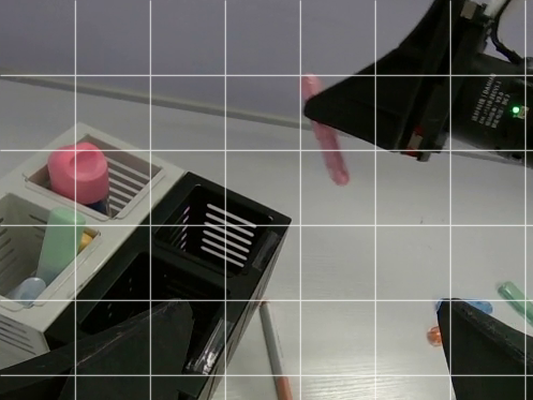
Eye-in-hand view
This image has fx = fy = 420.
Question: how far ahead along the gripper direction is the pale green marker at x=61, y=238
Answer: 4.4 in

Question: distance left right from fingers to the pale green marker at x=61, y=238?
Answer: 7.1 in left

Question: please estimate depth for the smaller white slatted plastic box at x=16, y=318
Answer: 10.3 in

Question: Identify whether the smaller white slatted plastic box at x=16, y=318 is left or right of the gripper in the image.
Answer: left

